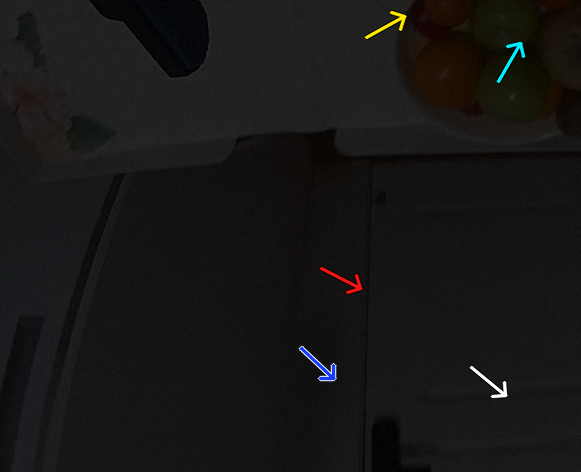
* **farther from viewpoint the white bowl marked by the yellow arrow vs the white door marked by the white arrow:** The white door
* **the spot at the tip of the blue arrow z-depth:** 123.1 centimeters
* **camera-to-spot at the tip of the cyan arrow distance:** 31.2 centimeters
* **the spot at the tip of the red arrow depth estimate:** 135.2 centimeters
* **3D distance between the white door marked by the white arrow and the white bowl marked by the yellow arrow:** 102.0 centimeters
